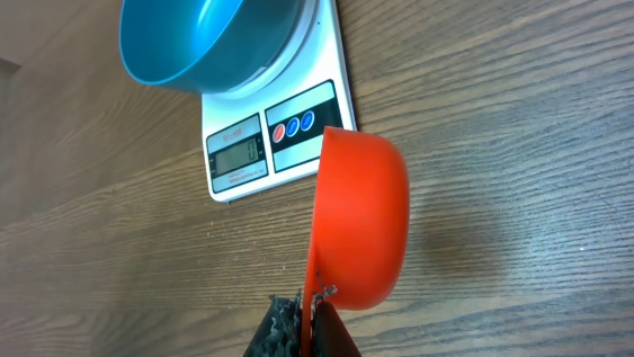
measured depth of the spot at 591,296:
18.2 cm
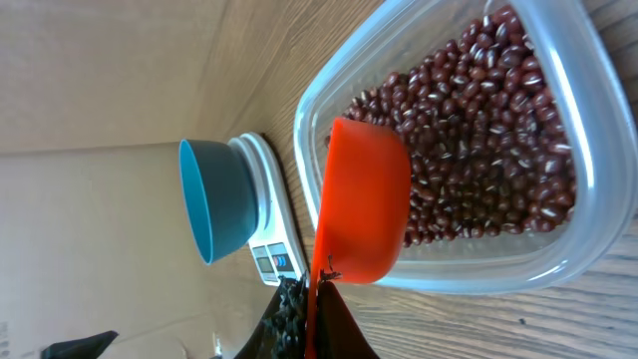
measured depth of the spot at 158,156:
111.6 cm
